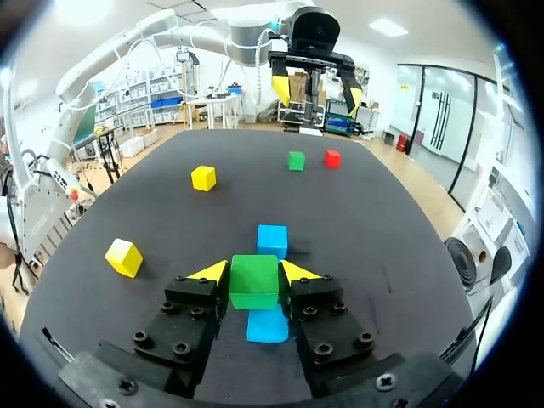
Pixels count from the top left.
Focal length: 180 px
depth of the bright blue cube seen at 272,239:
18 cm
depth of the small solid green cube seen at 253,285:
9 cm
depth of the point at 252,119:
384 cm
depth of the point at 371,143:
326 cm
